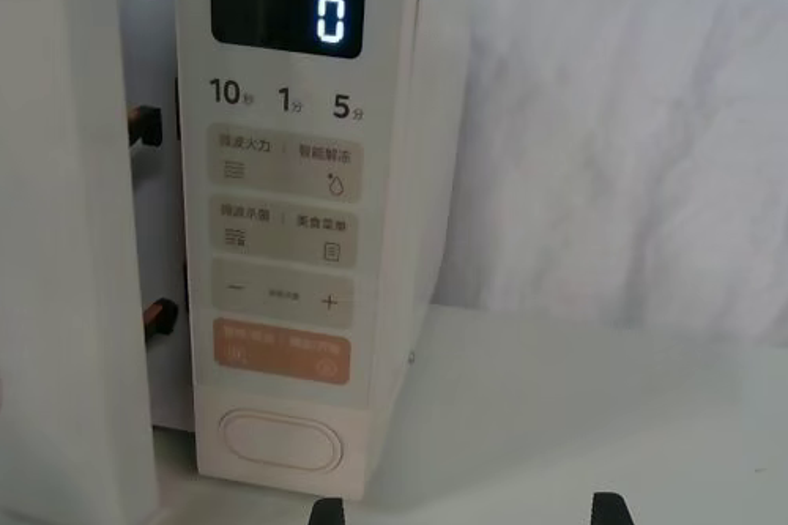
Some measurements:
Camera distance of the orange key? Reply in plain English. Answer: The scene depth at the orange key is 25.8 centimeters.
How much does the orange key measure along its longest side? Reply in plain English. Answer: The maximum extent of the orange key is roughly 5.8 centimeters.
What distance is the button from the camera at? Reply in plain English. Answer: The distance between the camera and the button comes out to 27.8 centimeters.
what is distance between the button @ [279, 440] and the orange key @ [284, 353]
Reply in plain English. Answer: Measured in 3D, the distance from the button to the orange key is 4.5 centimeters.
